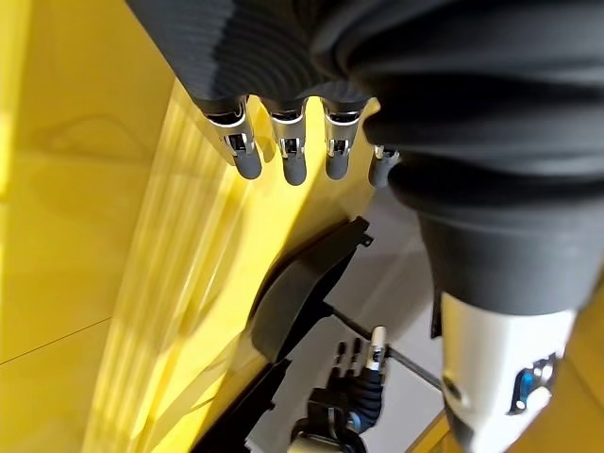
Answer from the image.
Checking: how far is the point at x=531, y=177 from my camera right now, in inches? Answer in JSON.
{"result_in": 1.8}
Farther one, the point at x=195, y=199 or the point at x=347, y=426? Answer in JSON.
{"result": "point at x=347, y=426"}
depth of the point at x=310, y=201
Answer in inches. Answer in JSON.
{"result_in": 10.6}
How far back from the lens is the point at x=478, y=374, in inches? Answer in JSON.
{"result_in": 2.5}
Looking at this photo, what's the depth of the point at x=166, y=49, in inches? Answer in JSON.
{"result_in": 2.8}
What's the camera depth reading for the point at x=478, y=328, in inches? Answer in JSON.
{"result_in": 2.4}
